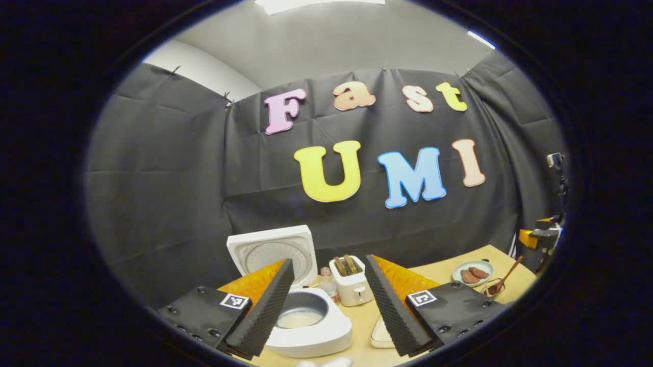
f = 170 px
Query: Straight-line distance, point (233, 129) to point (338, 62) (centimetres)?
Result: around 200.8 centimetres
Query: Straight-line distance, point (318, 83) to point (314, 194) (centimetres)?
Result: around 86.7 centimetres
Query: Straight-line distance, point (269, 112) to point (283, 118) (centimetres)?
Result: around 12.6 centimetres
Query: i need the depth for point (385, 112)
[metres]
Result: around 0.816 metres
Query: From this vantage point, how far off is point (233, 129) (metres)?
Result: around 0.967 metres
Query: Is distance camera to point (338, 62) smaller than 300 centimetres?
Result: yes
